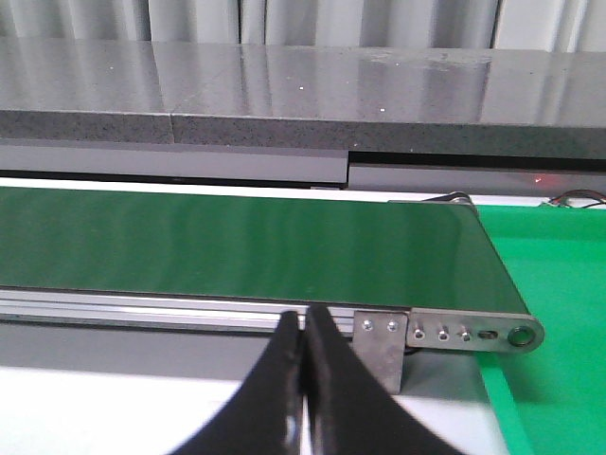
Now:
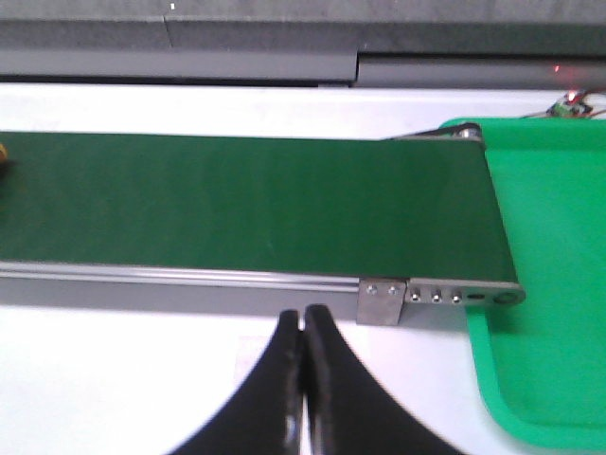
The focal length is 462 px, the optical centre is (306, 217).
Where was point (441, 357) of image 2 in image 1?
[455, 428]
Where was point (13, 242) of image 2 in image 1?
out of view
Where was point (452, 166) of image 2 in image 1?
[447, 222]
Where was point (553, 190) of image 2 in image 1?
[555, 269]
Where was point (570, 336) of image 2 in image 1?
[605, 404]
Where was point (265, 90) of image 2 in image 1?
[259, 187]
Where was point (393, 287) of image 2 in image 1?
[392, 321]
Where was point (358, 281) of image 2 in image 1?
[353, 313]
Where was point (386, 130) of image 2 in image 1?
hidden
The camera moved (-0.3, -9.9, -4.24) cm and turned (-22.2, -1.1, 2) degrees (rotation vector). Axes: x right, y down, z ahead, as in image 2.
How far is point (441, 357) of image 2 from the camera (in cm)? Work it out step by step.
Same point in image 1: (455, 428)
Lens distortion: small
With the camera's turn undone = (455, 428) rotated by (22.2, 1.1, -2) degrees = (455, 232)
Shift in y = 232 - 357 = -125 px
Pixels from centre = 232 - 217 = 15 px
Depth = (focal length · move down - pixels from centre · move ahead) / shift = (462 · (-9.9) - 15 · (-4.24)) / (-125) = (-4573.8 - (-63.6)) / (-125) = -4510.2 / (-125) = 36.1 cm
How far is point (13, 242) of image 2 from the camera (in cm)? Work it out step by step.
Same point in image 1: out of view, so can't triangulate
Depth by eye ≈ 35.3 cm
